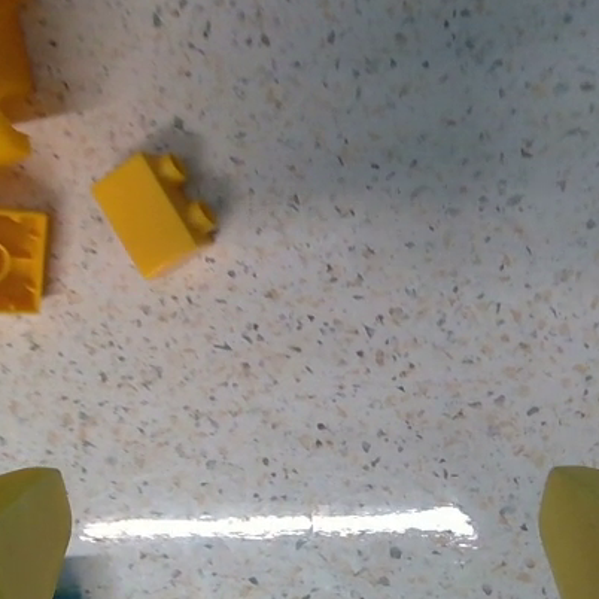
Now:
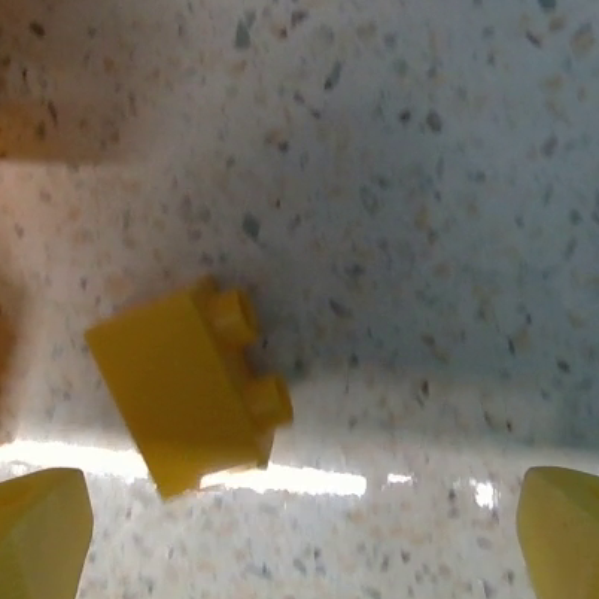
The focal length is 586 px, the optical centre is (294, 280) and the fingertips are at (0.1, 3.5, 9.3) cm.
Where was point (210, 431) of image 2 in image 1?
[165, 234]
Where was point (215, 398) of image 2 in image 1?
[164, 213]
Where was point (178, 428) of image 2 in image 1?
[146, 235]
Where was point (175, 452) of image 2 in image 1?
[147, 250]
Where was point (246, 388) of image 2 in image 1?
[184, 210]
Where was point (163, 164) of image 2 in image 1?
[126, 100]
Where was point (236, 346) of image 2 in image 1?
[175, 186]
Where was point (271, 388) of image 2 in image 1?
[198, 208]
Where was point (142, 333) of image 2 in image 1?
[118, 181]
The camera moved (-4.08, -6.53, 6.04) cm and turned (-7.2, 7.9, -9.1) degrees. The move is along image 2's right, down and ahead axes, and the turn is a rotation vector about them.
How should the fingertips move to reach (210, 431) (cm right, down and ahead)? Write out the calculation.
Same point in image 1: (165, 234)
Lens distortion: small
Corrected for the turn = (165, 234) rotated by (7.2, -7.9, 9.1) degrees = (89, 128)
Shift in y = 128 - 431 = -303 px
Pixels from centre = 128 - 280 = -152 px
Depth = (focal length · move down - pixels from centre · move ahead) / shift = (586 · (-6.53) - (-152) · 6.04) / (-303) = (-3826.58 - (-918.08)) / (-303) = -2908.5 / (-303) = 9.6 cm
Right of the camera = (x - centre x) · depth / focal length = (210 - 294) · 9.6 / 586 = -1.4 cm
Down from the camera = (y - centre y) · depth / focal length = (431 - 280) · 9.6 / 586 = 2.5 cm
From the fingertips = (right, down, depth) - fingertips = (-1.4, 2.5, 9.6) - (0.1, 3.5, 9.3) = (-1.5, -1.0, 0.3) cm
Between the fingers? maybe
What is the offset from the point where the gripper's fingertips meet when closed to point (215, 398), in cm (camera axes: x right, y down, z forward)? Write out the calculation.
Same point in image 1: (164, 213)
Lens distortion: small
Corrected for the turn = (164, 213) rotated by (7.2, -7.9, 9.1) degrees = (91, 105)
Shift in y = 105 - 398 = -293 px
Pixels from centre = 105 - 280 = -175 px
Depth = (focal length · move down - pixels from centre · move ahead) / shift = (586 · (-6.53) - (-175) · 6.04) / (-293) = (-3826.58 - (-1057)) / (-293) = -2769.58 / (-293) = 9.5 cm
Right of the camera = (x - centre x) · depth / focal length = (215 - 294) · 9.5 / 586 = -1.3 cm
Down from the camera = (y - centre y) · depth / focal length = (398 - 280) · 9.5 / 586 = 1.9 cm
From the fingertips = (right, down, depth) - fingertips = (-1.3, 1.9, 9.5) - (0.1, 3.5, 9.3) = (-1.4, -1.6, 0.2) cm
Between the fingers? maybe
